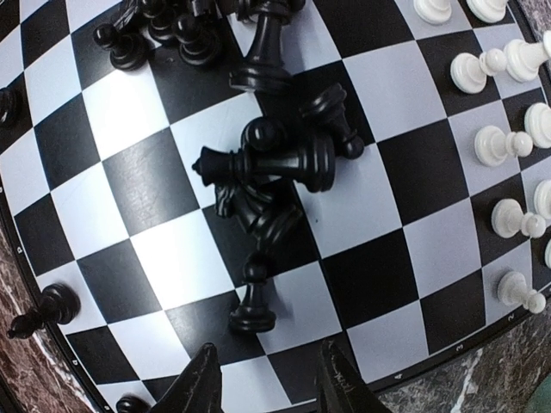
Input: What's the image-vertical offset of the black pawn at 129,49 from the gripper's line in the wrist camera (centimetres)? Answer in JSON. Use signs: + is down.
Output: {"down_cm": -10.0}
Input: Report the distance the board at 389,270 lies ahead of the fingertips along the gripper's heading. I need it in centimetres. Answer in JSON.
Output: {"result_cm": 1.9}
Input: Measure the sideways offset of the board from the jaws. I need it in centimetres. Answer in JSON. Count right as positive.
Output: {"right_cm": 4.5}
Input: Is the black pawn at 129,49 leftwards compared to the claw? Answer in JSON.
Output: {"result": true}
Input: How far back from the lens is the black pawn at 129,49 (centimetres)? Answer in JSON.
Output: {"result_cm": 8.7}
